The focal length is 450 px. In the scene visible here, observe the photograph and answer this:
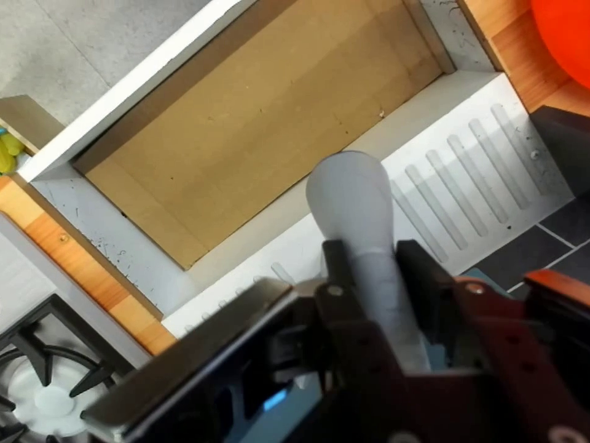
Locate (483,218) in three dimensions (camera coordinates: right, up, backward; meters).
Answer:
(0.146, 0.003, -0.346)

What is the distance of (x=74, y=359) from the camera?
350 millimetres

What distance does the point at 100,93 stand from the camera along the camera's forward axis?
0.836 metres

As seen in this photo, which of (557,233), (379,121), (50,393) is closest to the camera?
(557,233)

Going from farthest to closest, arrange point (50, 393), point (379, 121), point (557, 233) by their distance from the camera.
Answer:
point (379, 121) > point (50, 393) > point (557, 233)

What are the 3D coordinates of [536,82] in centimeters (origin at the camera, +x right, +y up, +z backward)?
(16.8, 9.7, -31.2)

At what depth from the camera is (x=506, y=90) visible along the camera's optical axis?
0.314m

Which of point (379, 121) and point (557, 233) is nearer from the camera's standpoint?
point (557, 233)

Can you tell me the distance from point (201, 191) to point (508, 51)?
278 mm

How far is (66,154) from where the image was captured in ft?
1.182

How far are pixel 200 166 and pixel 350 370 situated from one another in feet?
1.168

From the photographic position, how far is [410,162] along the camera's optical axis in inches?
13.00

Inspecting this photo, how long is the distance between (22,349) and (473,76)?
15.74 inches

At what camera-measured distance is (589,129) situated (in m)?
0.262

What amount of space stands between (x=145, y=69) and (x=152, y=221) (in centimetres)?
16.0

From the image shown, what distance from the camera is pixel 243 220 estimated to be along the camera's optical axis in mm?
441

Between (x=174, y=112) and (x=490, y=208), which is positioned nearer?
(x=490, y=208)

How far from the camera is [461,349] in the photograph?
0.106 m

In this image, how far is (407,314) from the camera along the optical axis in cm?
14.2

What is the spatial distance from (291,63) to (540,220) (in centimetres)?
24.1

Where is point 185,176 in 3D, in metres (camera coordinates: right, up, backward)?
(-0.102, 0.042, -0.422)

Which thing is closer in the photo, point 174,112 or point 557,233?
point 557,233

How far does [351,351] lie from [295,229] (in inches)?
9.78
